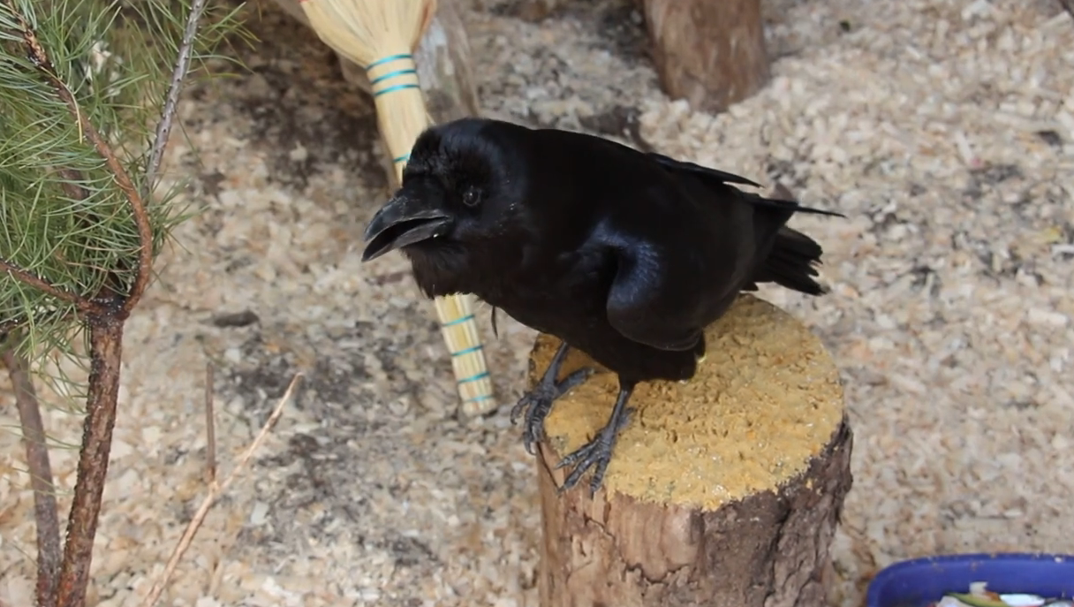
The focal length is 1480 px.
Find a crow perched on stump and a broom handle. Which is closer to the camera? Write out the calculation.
Crow perched on stump: at (587, 250), depth ~ 124.5 cm
Broom handle: at (401, 142), depth ~ 165.9 cm
Compare the depths: 124.5 < 165.9
Answer: crow perched on stump
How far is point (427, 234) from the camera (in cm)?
116.4
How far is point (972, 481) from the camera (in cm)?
170.4
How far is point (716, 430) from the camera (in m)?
1.336
